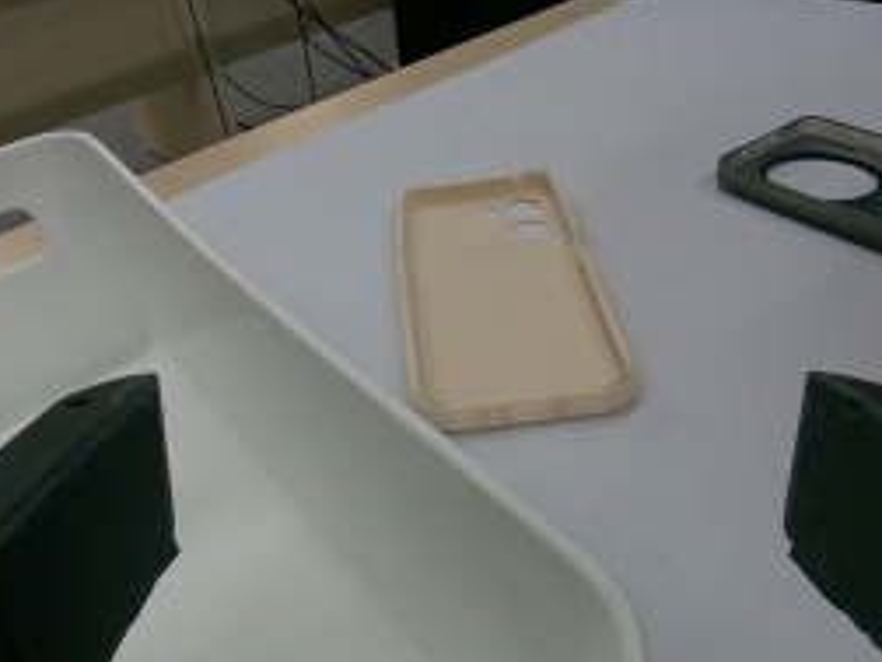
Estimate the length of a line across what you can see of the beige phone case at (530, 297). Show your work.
Actual size: about 8.6 cm
Edge pixels: (403, 313), (601, 289)
Size in the image = sqrt((601 - 403)^2 + (313 - 289)^2) = 199 px
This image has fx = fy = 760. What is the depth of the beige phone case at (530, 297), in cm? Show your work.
Distance from the camera = focal length * actual size / size in the image = 760 * 8.6 / 199 = 32.8 cm
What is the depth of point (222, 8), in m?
1.625
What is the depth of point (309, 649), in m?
0.210
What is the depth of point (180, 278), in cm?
23.3
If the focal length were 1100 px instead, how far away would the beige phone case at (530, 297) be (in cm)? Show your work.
Distance from the camera = focal length * actual size / size in the image = 1100 * 8.6 / 199 = 47.5 cm
